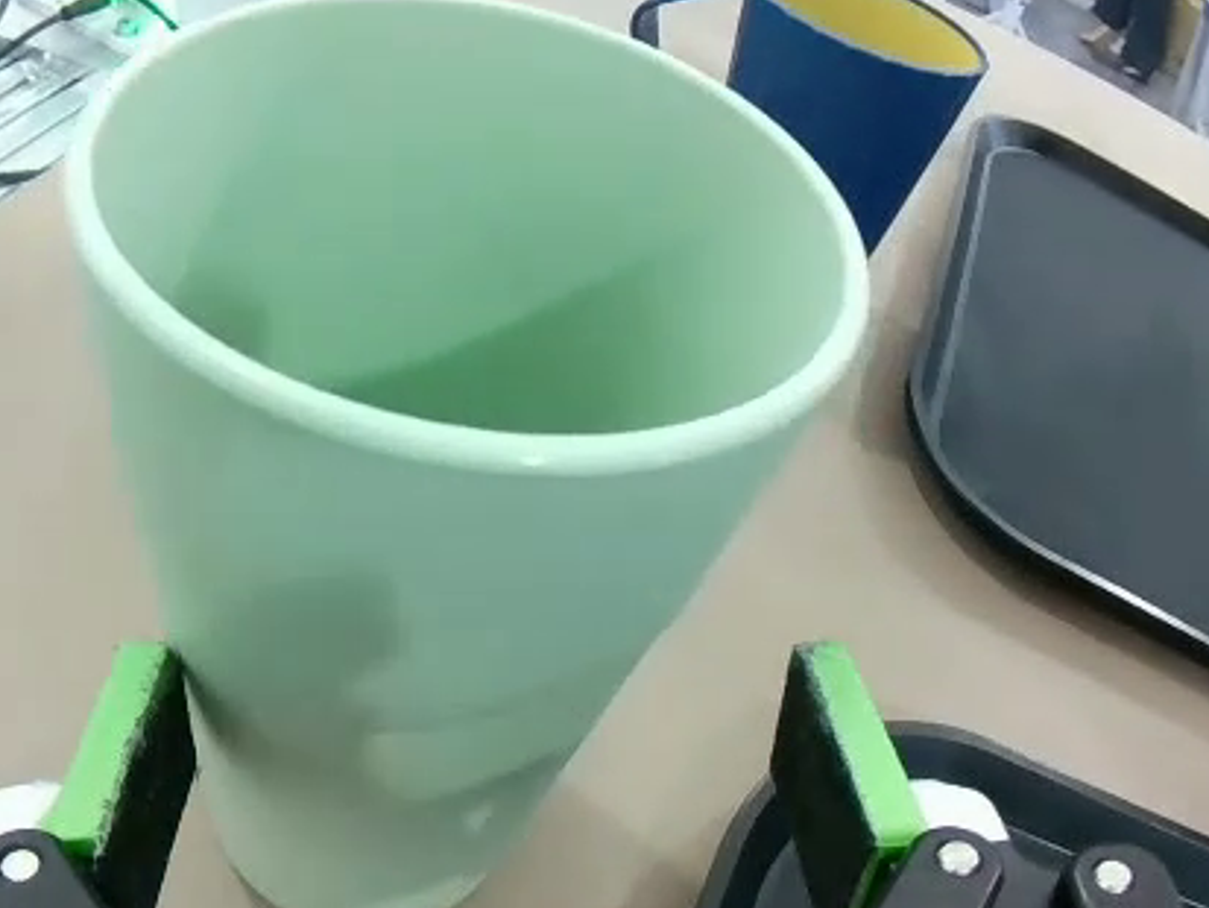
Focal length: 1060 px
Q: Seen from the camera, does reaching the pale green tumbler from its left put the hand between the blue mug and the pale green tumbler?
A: no
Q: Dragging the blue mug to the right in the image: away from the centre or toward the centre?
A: away from the centre
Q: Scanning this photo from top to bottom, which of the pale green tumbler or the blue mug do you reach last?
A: the pale green tumbler
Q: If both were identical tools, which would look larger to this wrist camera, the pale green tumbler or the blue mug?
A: the pale green tumbler
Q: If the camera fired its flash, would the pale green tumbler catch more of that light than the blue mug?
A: yes
